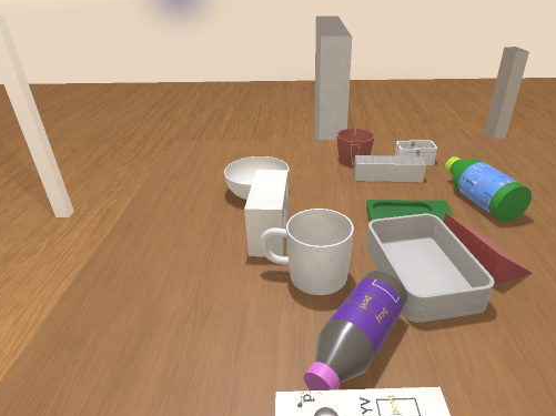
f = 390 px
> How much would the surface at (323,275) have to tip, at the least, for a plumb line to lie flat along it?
3 deg
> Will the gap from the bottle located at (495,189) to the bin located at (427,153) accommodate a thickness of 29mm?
yes
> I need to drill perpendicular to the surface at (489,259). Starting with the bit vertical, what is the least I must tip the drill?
90 deg
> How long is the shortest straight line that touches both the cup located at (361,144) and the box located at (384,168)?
17mm
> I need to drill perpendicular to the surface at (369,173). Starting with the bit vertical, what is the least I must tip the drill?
90 deg
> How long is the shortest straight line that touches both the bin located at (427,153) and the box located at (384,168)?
34mm
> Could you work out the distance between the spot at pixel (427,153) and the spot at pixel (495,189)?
196mm
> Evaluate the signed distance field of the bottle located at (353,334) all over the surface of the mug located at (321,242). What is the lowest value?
26mm
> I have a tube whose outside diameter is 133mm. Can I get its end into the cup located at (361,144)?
no
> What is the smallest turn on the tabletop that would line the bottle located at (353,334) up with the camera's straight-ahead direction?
38 deg
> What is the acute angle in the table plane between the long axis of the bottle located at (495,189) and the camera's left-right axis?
75 deg
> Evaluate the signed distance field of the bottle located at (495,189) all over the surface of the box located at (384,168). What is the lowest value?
36mm
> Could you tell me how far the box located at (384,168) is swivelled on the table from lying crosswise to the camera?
6 deg
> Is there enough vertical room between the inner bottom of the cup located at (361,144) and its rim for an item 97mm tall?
no
